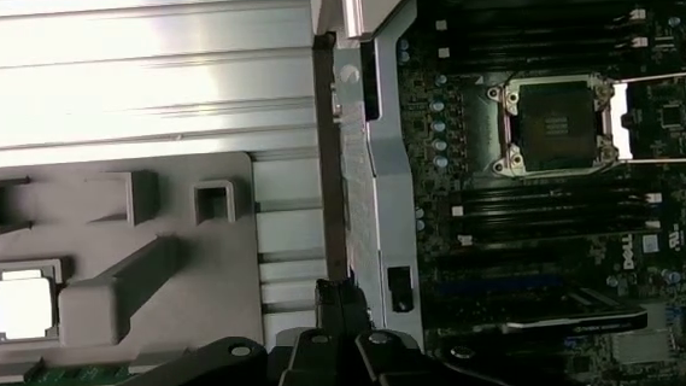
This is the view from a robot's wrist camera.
Input: Does the cpu socket at (x=553, y=127) measure less than 20 centimeters from side to side?
Output: Yes
Input: Can you tell how far the cpu socket at (x=553, y=127) is from the camera? In centimetres, please.
Output: The cpu socket at (x=553, y=127) appears at a camera distance of 35.8 centimeters.
